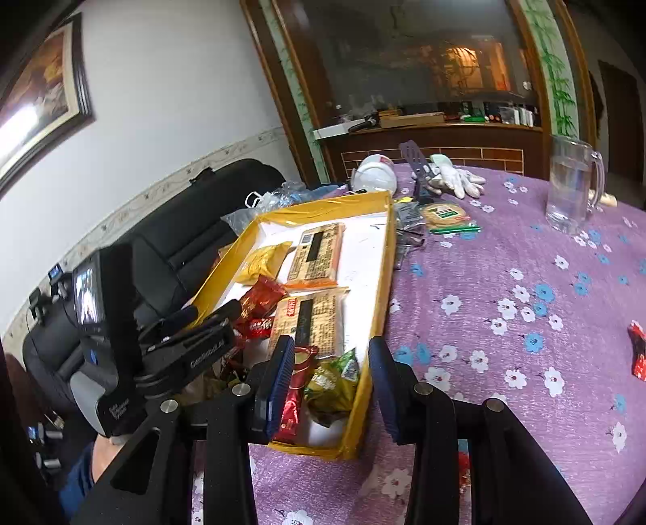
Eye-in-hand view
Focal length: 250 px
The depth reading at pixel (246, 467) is 4.7cm.
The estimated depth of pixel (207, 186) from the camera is 115.2cm.
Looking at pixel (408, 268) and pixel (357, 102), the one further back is pixel (357, 102).
